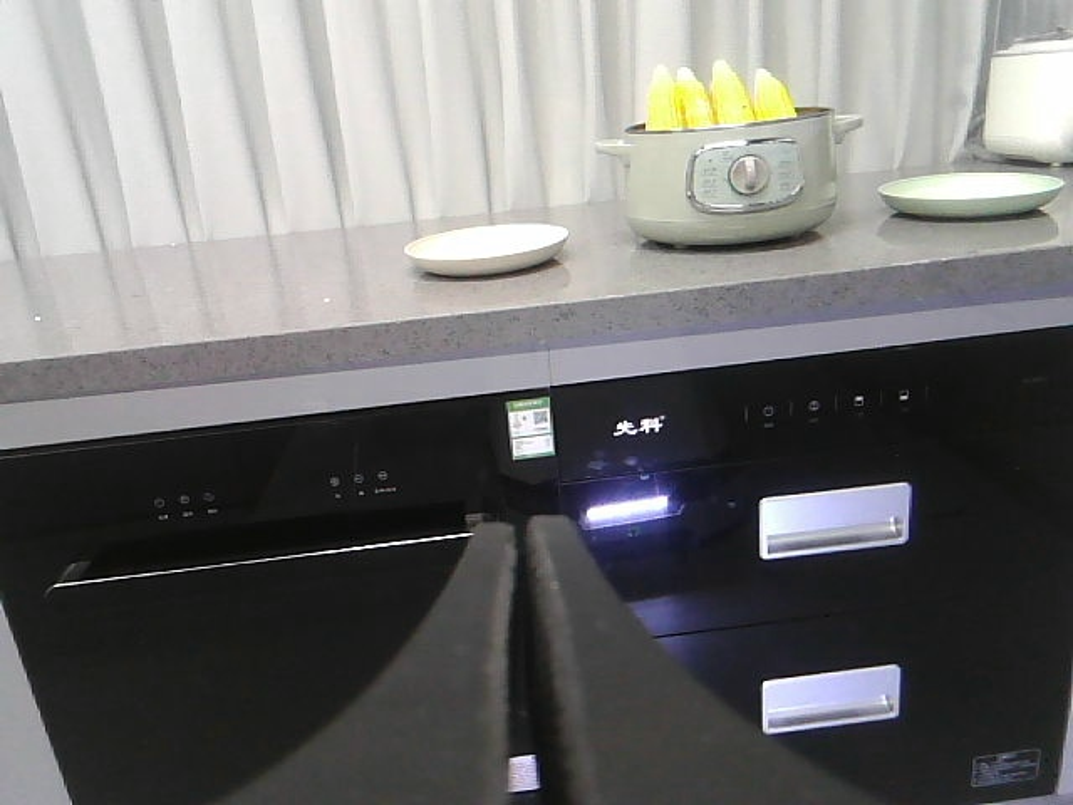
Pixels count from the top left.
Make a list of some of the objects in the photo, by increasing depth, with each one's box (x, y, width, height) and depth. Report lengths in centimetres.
1. black built-in appliance: [0, 389, 553, 416], 88.6 cm
2. black built-in appliance: [553, 329, 520, 476], 92.5 cm
3. yellow corn: [753, 69, 43, 50], 99.6 cm
4. yellow corn: [645, 64, 37, 67], 100.4 cm
5. yellow corn: [711, 59, 45, 65], 102.8 cm
6. yellow corn: [676, 67, 38, 60], 103.1 cm
7. white shallow plate: [404, 223, 164, 54], 103.6 cm
8. white shallow plate: [879, 173, 186, 45], 105.4 cm
9. white rice cooker: [982, 29, 91, 135], 124.2 cm

